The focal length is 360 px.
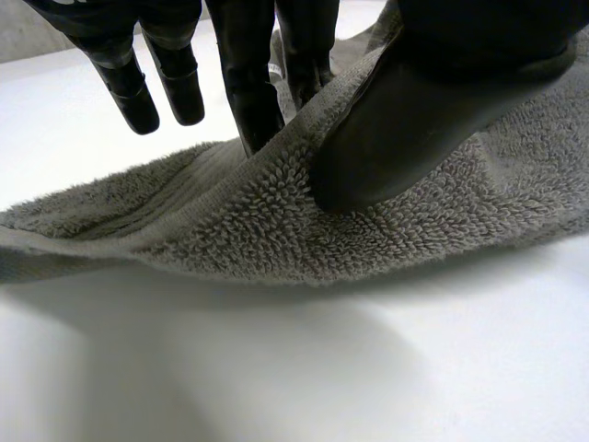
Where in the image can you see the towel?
(443, 230)

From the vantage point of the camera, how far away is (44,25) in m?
0.574
